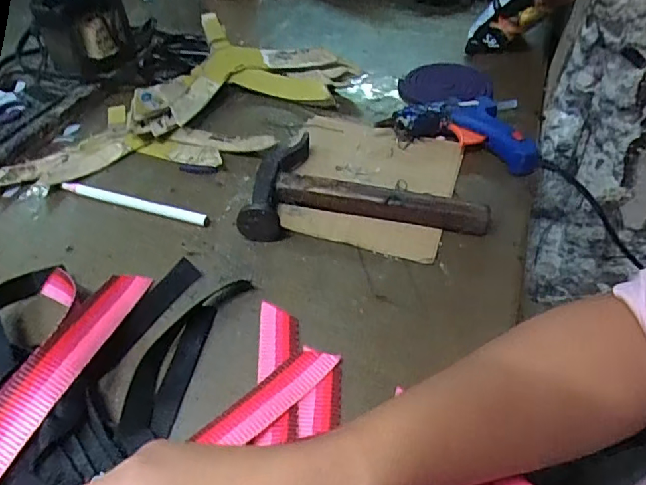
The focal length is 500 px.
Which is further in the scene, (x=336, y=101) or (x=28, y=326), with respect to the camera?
(x=336, y=101)

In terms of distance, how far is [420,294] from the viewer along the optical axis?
1.179ft

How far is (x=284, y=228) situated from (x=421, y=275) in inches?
4.48

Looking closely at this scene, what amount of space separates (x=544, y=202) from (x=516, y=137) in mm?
115

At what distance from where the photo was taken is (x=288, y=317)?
13.55 inches

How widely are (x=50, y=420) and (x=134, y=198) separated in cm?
20.3

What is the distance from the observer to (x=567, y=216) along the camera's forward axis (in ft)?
1.653

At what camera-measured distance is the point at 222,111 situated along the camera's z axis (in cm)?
52.8

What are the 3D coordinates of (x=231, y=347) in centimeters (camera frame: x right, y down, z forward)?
(-6.0, 6.9, 33.1)

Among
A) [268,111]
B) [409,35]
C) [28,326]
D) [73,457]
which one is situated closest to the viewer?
[73,457]

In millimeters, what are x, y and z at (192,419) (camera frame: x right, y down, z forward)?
(-76, 103, 294)

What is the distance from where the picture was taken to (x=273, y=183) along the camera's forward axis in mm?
412

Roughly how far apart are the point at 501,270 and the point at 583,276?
0.200 meters

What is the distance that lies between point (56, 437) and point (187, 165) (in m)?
0.263

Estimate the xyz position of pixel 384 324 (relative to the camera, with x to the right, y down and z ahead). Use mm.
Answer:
(41, 56, 341)

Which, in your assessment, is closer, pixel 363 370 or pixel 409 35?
pixel 363 370

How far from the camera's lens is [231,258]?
15.17 inches

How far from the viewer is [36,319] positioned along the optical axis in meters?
0.350

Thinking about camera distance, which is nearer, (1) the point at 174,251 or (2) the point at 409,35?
(1) the point at 174,251

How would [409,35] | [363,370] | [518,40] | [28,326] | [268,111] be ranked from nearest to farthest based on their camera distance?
1. [363,370]
2. [28,326]
3. [268,111]
4. [518,40]
5. [409,35]

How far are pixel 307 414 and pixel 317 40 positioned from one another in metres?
0.545

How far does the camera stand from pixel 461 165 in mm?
456

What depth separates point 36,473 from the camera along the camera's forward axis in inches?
9.98
